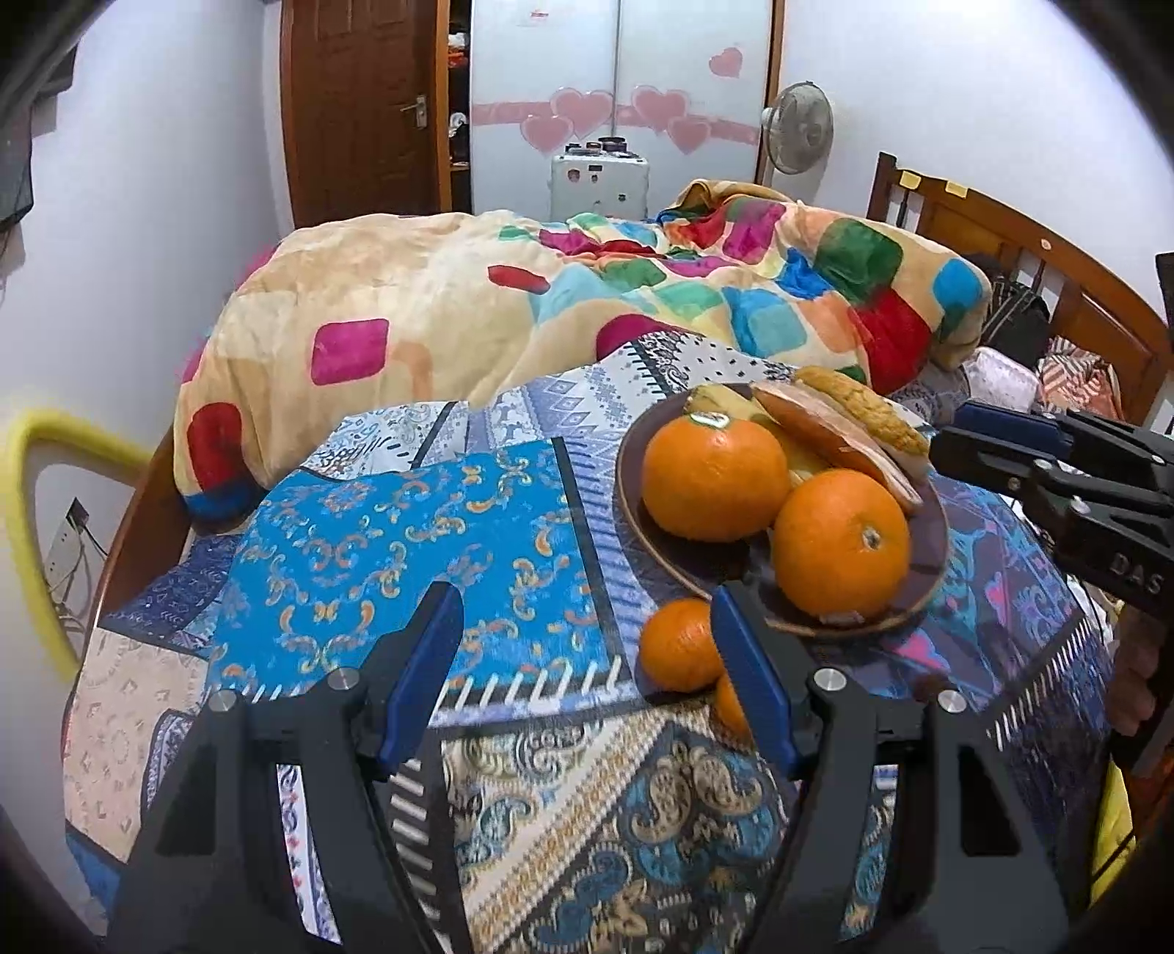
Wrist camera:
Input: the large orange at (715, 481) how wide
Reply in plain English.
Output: The large orange at (715, 481): about 2.4 inches.
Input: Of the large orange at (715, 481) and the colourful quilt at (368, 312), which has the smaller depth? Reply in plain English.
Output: The large orange is the nearer one.
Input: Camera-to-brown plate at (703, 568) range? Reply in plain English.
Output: Depth: 7.5 inches.
